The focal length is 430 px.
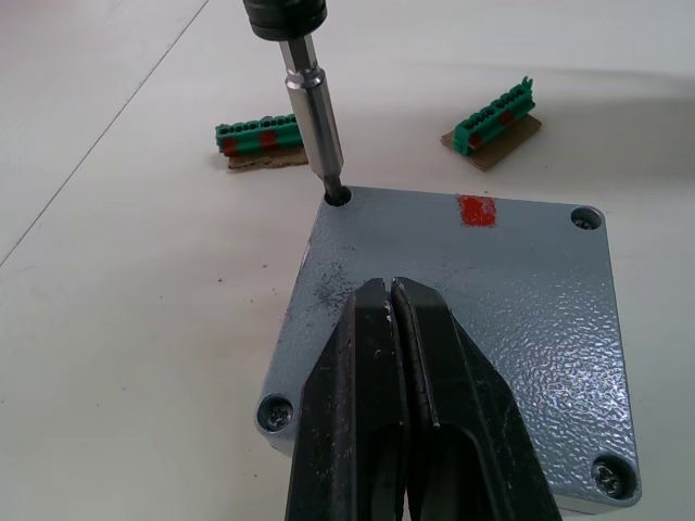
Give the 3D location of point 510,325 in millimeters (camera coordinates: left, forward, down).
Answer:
(-38, 100, 15)

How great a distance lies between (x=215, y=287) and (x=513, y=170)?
152 millimetres

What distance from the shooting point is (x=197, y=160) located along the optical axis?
0.776 feet

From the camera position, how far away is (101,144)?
0.831 ft

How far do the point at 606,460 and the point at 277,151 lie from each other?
7.59 inches

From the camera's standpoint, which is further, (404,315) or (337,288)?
(337,288)

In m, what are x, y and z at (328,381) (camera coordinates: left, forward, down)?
(0.003, 0.068, 0.019)

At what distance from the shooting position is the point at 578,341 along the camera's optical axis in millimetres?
96

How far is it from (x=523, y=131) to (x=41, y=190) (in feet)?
0.856

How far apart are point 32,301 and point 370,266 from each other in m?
0.173

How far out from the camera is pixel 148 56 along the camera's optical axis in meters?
0.308

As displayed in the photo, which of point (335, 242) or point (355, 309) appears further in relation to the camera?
point (335, 242)

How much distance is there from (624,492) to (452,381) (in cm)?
4.3

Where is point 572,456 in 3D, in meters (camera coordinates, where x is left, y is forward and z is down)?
(-0.043, 0.081, 0.038)

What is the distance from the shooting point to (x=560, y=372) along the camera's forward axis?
92 mm

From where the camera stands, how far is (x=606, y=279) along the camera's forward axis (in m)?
0.104

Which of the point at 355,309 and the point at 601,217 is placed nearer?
the point at 355,309

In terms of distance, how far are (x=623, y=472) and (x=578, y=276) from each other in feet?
0.147

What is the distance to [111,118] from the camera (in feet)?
0.877

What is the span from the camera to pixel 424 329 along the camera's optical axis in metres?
0.077

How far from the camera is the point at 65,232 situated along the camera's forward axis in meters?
0.216

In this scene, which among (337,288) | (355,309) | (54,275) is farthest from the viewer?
(54,275)

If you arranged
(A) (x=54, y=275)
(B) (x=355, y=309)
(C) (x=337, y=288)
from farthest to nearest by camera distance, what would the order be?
(A) (x=54, y=275) → (C) (x=337, y=288) → (B) (x=355, y=309)
